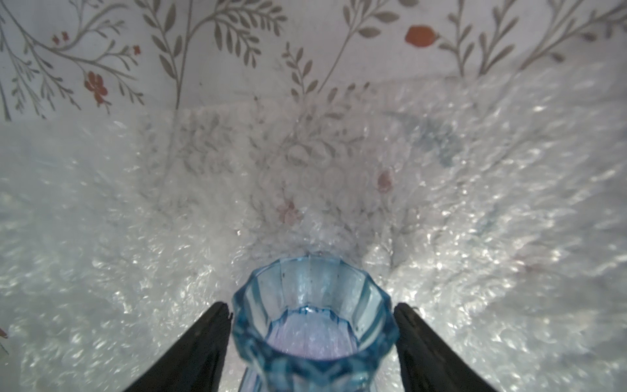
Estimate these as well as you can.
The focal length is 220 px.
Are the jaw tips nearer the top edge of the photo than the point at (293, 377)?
Yes.

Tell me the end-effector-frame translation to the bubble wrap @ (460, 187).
Right 0.061 m, up 0.049 m, forward 0.020 m.

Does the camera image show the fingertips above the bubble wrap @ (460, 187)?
No.

